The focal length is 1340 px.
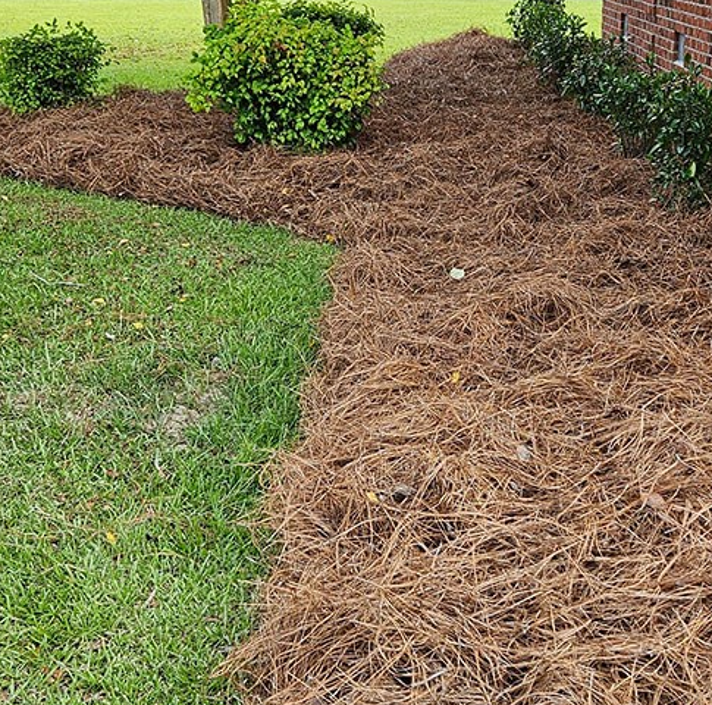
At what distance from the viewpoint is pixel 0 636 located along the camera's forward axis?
3467 millimetres

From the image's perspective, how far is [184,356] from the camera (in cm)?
536

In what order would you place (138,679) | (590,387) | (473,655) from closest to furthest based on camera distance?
(473,655) → (138,679) → (590,387)

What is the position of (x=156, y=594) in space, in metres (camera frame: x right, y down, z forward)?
(-0.54, 0.65, 3.65)

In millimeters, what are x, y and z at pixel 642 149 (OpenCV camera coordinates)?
(1667, -1182, 7771)

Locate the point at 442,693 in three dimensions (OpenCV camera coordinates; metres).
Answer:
(0.17, 0.68, 2.65)

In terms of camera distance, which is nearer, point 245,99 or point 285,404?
point 285,404

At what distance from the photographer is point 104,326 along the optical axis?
574 centimetres

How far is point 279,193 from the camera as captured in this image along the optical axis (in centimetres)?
790

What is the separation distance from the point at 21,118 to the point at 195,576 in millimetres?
7238

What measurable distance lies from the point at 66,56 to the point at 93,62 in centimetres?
27

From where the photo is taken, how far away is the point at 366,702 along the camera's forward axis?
8.93 ft

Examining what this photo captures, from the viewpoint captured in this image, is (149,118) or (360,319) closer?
(360,319)

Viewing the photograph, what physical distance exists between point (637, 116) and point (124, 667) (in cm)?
518

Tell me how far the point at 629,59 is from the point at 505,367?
729cm

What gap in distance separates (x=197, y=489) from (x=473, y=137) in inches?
206

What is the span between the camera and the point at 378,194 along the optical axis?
25.2ft

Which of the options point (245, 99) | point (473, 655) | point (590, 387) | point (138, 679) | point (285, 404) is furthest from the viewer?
point (245, 99)

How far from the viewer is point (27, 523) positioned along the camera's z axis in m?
4.05

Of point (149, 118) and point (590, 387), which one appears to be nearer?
point (590, 387)

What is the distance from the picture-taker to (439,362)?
4499mm

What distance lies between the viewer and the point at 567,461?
3.47m

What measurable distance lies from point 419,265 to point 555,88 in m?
5.95
